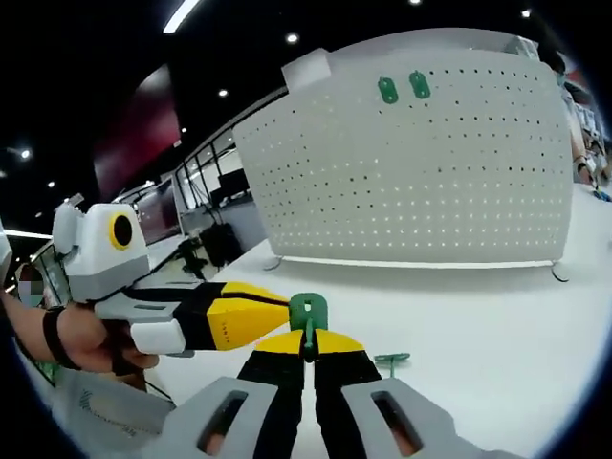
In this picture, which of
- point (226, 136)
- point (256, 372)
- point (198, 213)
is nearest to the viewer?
point (256, 372)

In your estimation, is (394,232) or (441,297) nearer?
(441,297)

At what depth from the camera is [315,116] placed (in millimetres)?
317

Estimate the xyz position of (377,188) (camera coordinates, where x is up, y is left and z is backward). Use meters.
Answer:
(0.081, -0.116, -0.324)

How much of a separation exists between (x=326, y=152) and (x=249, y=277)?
0.36m

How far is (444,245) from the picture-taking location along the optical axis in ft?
0.98

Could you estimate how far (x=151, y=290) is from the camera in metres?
0.11

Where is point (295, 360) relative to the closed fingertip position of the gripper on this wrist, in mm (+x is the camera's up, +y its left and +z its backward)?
(4, 17, 55)

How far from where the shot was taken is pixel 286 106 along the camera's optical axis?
33.3 centimetres

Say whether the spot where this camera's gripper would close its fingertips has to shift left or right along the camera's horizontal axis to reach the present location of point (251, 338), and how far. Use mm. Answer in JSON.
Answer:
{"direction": "left", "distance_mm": 45}

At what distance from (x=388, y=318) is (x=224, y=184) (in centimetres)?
290.7

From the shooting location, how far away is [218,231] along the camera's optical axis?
95.91 inches

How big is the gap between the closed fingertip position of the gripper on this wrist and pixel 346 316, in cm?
18.5

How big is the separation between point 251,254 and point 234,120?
444.2cm

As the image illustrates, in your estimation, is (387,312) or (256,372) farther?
(387,312)

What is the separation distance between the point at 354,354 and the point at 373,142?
12.03 inches

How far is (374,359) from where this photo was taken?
199mm

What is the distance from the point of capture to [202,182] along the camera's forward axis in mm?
5315

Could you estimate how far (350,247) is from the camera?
0.41 metres

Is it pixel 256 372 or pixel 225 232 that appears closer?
pixel 256 372

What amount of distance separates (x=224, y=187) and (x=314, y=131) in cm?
270.4

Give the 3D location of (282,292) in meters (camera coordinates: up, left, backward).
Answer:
(-0.115, 0.055, -0.402)

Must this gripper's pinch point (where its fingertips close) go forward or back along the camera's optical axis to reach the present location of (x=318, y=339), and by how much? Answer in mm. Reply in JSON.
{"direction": "back", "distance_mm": 29}

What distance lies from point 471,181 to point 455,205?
0.05 metres

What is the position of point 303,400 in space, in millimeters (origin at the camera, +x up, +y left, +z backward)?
(-190, 6, -177)

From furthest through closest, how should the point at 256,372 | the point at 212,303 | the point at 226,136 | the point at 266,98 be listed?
the point at 226,136 → the point at 266,98 → the point at 212,303 → the point at 256,372

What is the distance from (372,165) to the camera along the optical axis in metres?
0.31
